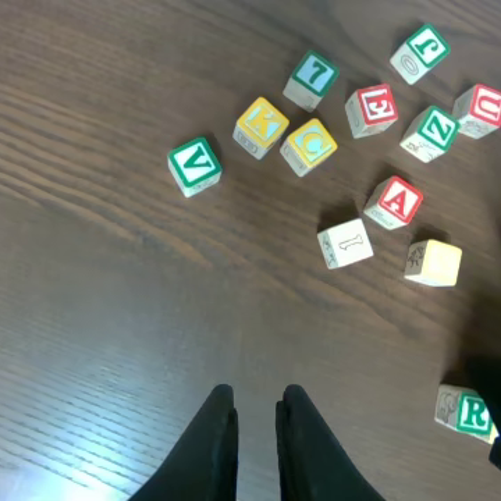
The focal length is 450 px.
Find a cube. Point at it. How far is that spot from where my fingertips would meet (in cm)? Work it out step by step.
Where the fingertips would meet: pixel (248, 411), depth ≈ 9.5 cm
Cube: pixel (397, 202), depth ≈ 35.1 cm
Ahead = object depth − fingertip depth = 35.1 − 9.5 = 25.6 cm
Right of the fingertips ≈ 11.3 cm
Down from the fingertips ≈ -7.2 cm
Total distance = √(ahead² + right² + down²) = √(25.6² + 11.3² + (-7.2)²) = 28.9 cm
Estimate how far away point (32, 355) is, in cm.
32.9
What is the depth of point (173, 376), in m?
0.342
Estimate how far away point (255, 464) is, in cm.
34.4
